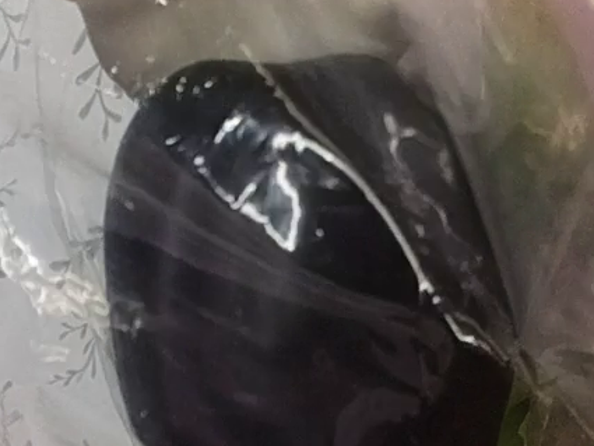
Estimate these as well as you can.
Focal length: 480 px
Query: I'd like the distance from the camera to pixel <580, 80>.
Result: 0.120 m.
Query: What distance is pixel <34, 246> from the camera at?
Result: 0.129 m.
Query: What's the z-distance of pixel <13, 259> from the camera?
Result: 0.129 m.
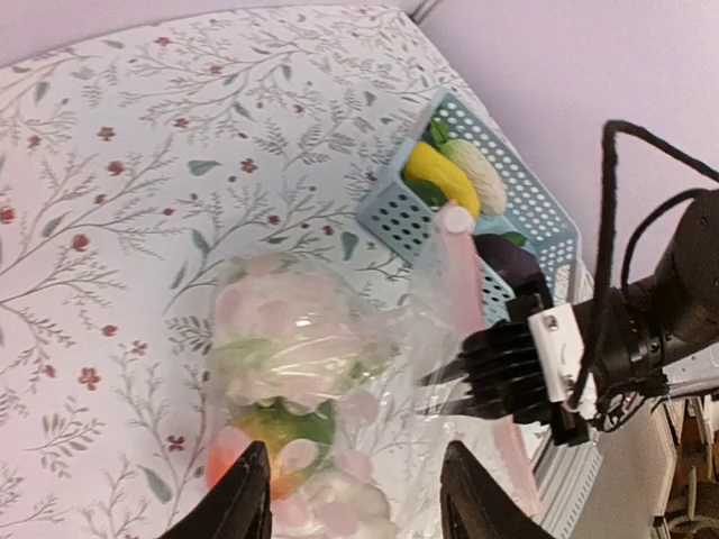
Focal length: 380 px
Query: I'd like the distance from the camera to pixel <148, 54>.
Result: 0.330 m.
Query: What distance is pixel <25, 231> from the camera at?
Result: 0.223 m.
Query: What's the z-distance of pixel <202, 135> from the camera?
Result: 0.335 m.
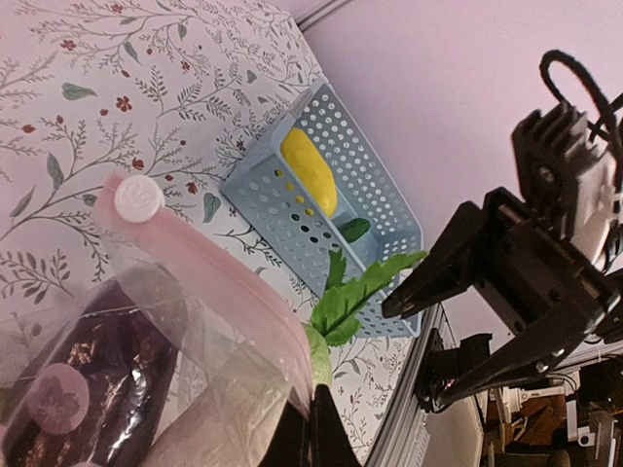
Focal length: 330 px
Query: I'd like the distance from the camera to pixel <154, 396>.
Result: 0.195 m.
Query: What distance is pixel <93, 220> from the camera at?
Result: 0.202 m.
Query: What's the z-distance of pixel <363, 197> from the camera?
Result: 0.508 m.
